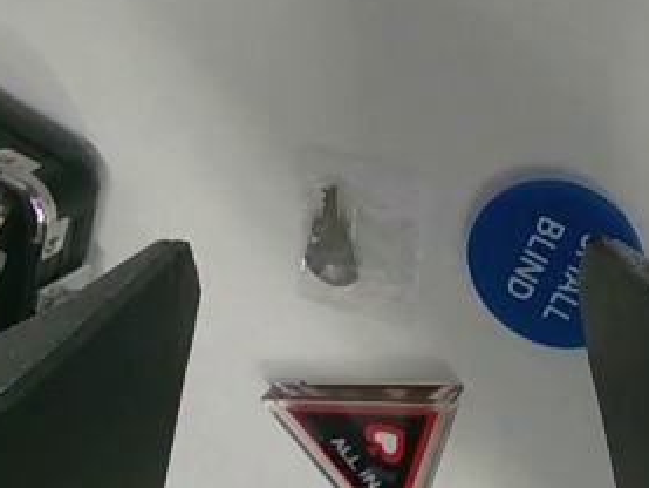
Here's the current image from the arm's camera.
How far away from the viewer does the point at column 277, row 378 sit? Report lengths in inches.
Roughly 12.4 in
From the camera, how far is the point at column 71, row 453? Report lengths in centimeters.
Roughly 9.9 cm
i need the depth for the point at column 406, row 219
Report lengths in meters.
Roughly 0.263 m
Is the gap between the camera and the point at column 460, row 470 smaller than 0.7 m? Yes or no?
Yes
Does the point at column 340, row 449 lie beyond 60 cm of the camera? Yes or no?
No
